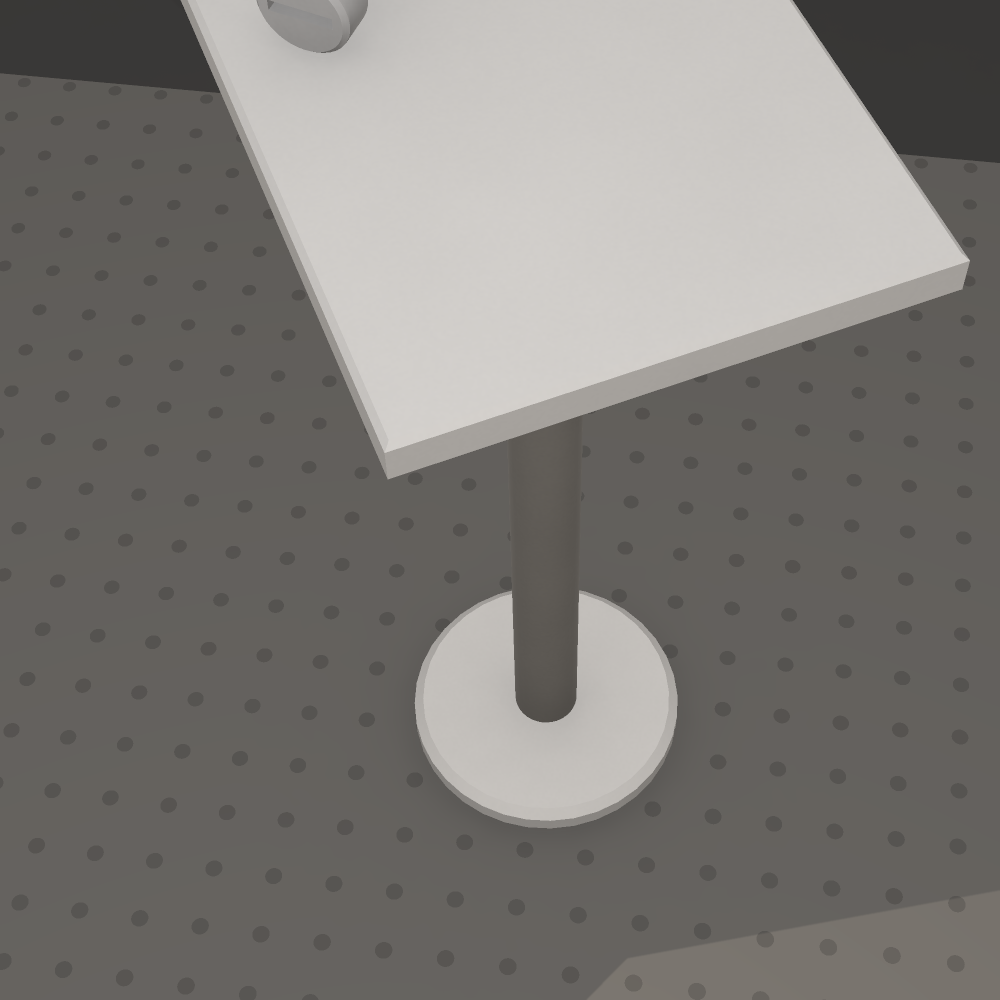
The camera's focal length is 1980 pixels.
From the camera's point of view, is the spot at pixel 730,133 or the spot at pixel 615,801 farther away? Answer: spot at pixel 615,801
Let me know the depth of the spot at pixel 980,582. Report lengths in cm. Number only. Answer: 46.0
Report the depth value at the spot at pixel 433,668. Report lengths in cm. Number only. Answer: 44.2
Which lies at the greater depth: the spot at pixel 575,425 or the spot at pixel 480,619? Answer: spot at pixel 480,619
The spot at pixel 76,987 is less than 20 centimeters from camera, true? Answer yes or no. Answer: no
